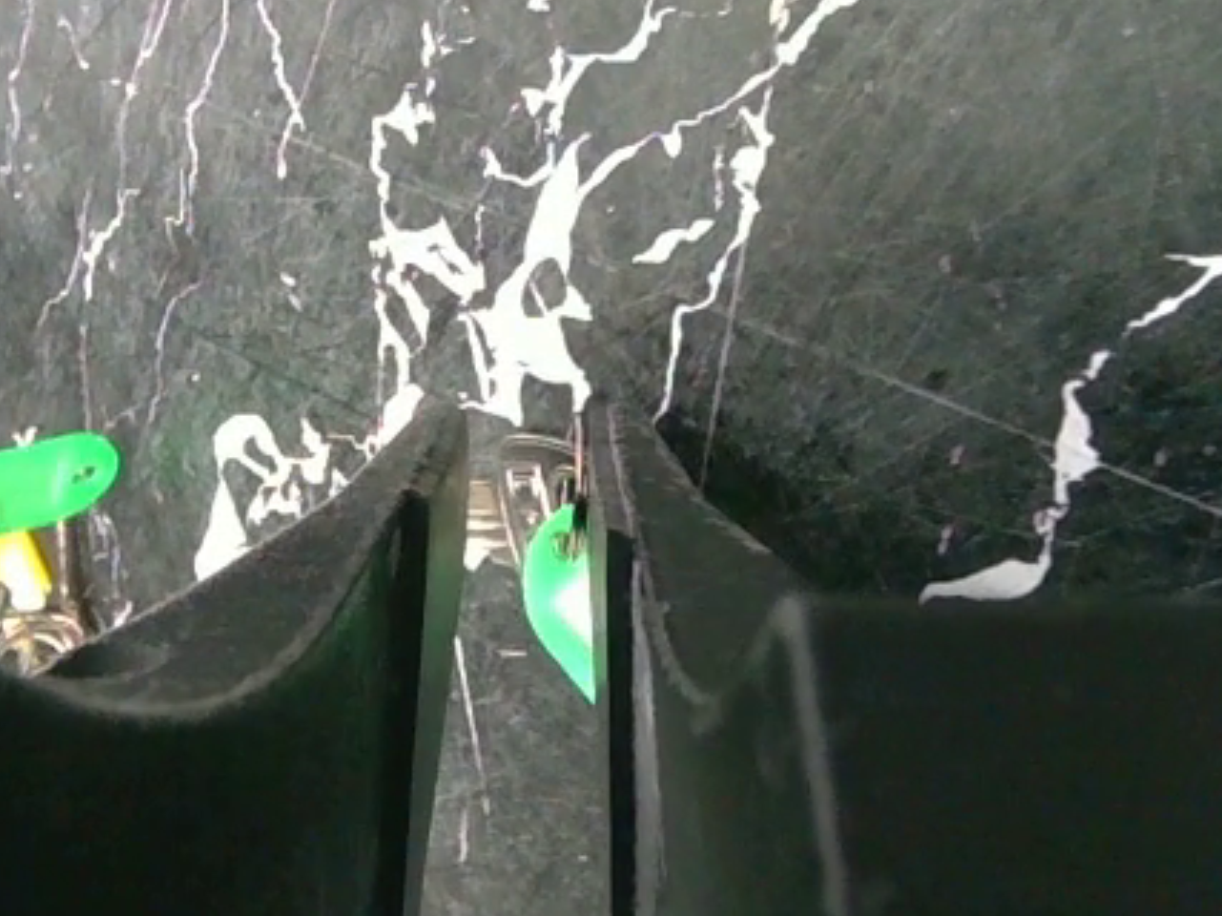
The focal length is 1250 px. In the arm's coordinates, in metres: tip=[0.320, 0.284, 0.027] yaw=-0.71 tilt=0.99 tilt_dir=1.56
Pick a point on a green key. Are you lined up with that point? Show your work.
Green key: pixel (32, 485)
Spot straight below the gripper: (585, 409)
Error right in the picture ≈ -0.120 m
Error up in the picture ≈ -0.033 m
Picture right, in the arm's axes = (cos(yaw), sin(yaw)) = (cos(-0.71), sin(-0.71)) = (0.758, -0.652)
Picture up, in the arm's axes = (-sin(yaw), cos(yaw)) = (0.652, 0.758)
Move = error right * picture right + error up * picture up = -0.120 * (0.758, -0.652) + (-0.033) * (0.652, 0.758) = (-0.112, 0.053) m
New position = tip + move = (0.320, 0.284) + (-0.112, 0.053) = (0.208, 0.337) m
Length of the move = sqrt((-0.112)^2 + 0.053^2) = 0.124 m
Lined up (within 0.02 m)? 0.124 >= 0.02, so no
